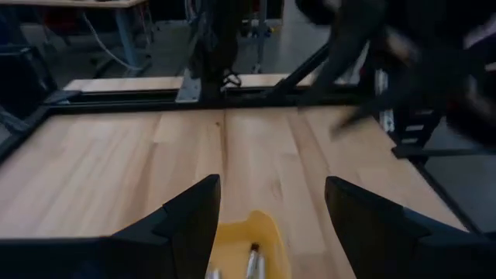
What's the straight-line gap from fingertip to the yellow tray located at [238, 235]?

roughly 234 millimeters

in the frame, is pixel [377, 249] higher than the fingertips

no

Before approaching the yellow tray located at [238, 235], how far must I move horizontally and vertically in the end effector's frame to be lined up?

25 millimeters left, then 165 millimeters down

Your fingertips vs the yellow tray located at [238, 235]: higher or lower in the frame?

higher

